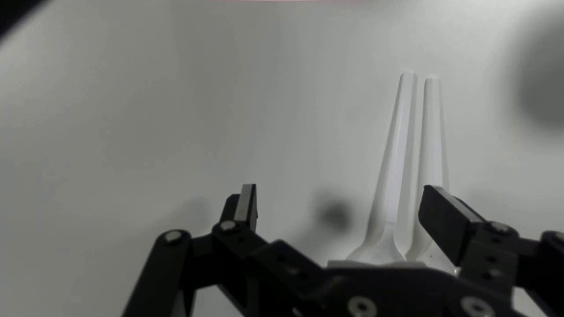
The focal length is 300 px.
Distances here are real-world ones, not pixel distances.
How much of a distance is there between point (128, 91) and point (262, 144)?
86mm

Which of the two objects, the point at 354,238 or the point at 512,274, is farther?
the point at 354,238

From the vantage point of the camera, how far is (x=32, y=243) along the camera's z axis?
7.52 inches

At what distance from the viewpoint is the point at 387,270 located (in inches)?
3.41

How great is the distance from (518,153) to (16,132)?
31.0 centimetres

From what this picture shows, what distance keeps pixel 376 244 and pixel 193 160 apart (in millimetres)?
130

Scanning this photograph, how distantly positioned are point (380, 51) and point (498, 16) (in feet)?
0.24

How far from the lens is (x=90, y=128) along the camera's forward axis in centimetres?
18.1

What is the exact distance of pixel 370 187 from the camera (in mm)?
193

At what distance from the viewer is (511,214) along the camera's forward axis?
0.654 feet

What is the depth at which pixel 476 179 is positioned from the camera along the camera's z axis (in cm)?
19.5

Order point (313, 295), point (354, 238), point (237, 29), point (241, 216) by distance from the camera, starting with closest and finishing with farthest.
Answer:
point (313, 295)
point (241, 216)
point (237, 29)
point (354, 238)

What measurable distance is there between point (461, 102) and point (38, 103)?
256 mm

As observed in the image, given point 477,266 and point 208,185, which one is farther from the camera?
point 208,185

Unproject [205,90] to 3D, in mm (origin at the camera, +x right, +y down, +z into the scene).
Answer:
(-43, -40, 180)

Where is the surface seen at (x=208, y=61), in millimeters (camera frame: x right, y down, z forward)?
(-41, -57, 178)

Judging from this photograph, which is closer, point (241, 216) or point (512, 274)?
point (512, 274)

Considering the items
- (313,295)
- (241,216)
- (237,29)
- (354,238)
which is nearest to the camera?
(313,295)

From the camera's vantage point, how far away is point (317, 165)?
19.0 cm

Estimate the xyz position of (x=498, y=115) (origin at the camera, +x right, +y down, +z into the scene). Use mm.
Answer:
(139, -27, 189)

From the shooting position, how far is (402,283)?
81 mm

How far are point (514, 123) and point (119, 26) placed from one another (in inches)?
9.73

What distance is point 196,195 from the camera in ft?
0.62
